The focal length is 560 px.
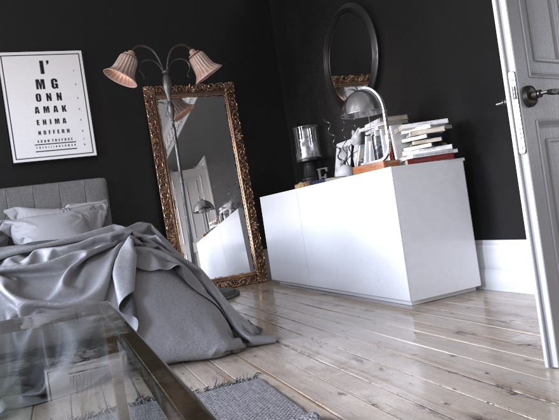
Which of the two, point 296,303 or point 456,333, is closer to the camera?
point 456,333

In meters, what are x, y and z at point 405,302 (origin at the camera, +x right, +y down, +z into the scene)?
(0.81, 0.59, 3.60)

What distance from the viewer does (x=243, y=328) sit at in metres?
3.32

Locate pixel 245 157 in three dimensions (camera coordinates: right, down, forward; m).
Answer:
(-0.36, -0.57, 6.10)

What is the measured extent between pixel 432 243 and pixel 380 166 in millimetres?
604

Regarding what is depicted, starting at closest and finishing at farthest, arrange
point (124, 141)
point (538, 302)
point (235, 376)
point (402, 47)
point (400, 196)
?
point (538, 302) → point (235, 376) → point (400, 196) → point (402, 47) → point (124, 141)

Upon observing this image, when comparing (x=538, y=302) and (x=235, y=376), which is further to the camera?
(x=235, y=376)

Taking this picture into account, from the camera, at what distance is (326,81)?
5.31 meters

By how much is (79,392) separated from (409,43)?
407 centimetres

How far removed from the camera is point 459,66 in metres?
3.73

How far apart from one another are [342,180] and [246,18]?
10.2 ft

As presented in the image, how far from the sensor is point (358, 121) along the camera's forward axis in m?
5.00

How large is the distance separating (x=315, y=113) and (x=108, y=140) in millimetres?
2117

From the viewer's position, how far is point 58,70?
550 centimetres

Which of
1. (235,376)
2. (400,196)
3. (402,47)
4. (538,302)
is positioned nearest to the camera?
(538,302)

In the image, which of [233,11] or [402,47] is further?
[233,11]

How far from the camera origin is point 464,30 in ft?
11.9

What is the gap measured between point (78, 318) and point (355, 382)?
56.0 inches

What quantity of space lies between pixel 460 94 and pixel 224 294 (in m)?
2.63

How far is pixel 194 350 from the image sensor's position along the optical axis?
2874 mm

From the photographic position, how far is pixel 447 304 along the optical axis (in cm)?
345

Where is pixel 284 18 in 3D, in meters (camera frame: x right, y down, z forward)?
(0.05, -2.07, 6.11)

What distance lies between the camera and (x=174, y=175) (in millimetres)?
5806
